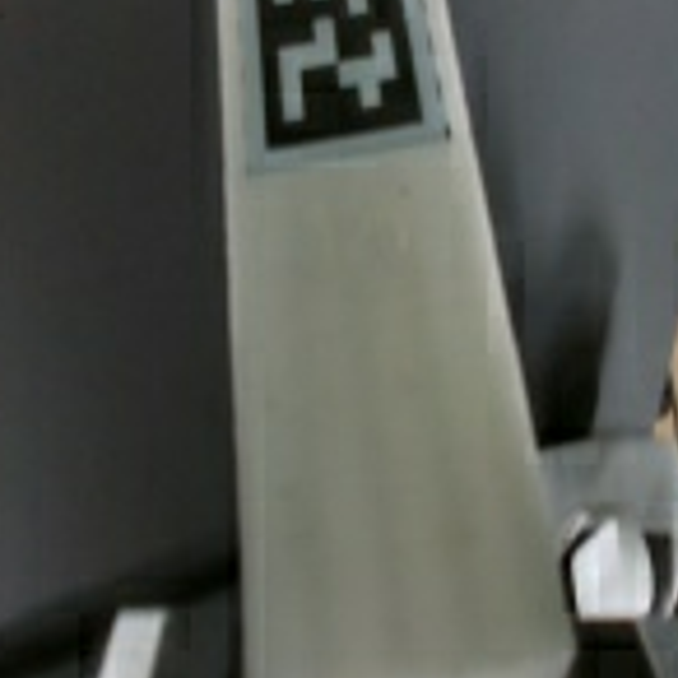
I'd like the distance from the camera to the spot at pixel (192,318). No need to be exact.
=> 36 centimetres.
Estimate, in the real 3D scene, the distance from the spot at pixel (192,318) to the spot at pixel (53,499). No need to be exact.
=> 11 centimetres.
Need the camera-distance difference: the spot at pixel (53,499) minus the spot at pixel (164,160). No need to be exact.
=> 10 centimetres.
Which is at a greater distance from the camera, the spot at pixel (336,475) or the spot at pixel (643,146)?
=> The spot at pixel (643,146).
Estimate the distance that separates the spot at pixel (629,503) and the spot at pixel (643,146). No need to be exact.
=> 13 centimetres.
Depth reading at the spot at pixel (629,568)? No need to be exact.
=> 43 centimetres.
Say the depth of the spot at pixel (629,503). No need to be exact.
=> 44 centimetres.
